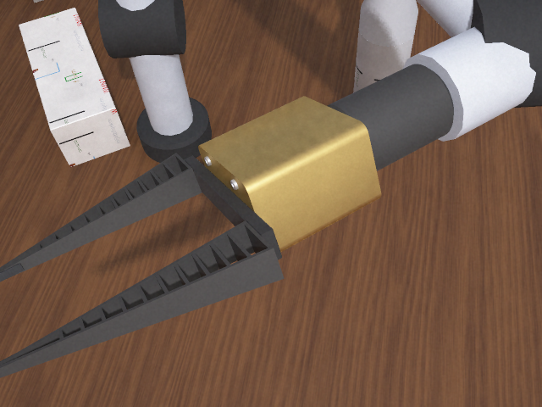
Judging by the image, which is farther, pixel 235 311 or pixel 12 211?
pixel 12 211

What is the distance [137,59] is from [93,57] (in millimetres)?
153

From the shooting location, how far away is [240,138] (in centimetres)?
28.6

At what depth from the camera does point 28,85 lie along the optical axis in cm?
78.1

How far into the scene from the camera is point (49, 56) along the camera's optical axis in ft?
2.328

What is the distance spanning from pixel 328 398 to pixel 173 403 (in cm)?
14.1

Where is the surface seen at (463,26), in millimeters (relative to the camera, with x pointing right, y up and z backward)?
(107, 98, -324)

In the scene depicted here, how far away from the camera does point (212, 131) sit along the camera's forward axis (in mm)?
716

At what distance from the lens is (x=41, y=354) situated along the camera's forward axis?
8.72 inches

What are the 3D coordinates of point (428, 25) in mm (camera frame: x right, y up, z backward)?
(217, 246, -806)

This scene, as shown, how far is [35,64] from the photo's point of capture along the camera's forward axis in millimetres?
703

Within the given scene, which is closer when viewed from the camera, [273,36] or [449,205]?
[449,205]

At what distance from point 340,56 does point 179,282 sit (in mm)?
598

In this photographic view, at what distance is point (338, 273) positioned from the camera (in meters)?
0.598

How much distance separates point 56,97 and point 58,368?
0.996ft

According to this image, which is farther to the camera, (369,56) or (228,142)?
(369,56)

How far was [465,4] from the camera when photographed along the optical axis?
31.7 centimetres

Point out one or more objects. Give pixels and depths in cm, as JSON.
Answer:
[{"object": "box", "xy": [72, 88], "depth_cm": 67.6}]
